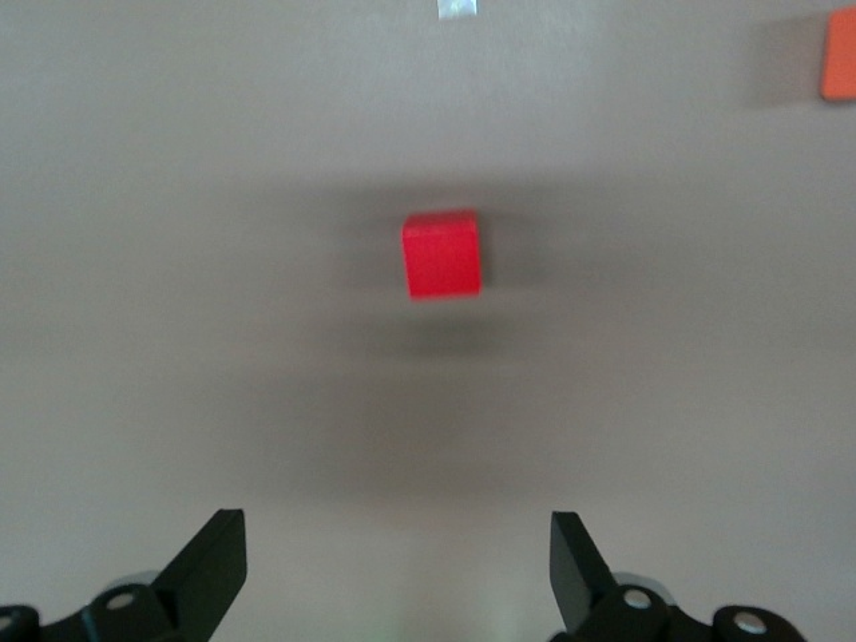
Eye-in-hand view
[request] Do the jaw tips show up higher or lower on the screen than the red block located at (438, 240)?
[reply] Lower.
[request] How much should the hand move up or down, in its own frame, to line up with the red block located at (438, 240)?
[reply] 4.1 inches up.
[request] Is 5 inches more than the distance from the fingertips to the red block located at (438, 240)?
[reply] No.
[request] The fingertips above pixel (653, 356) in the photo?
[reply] No.
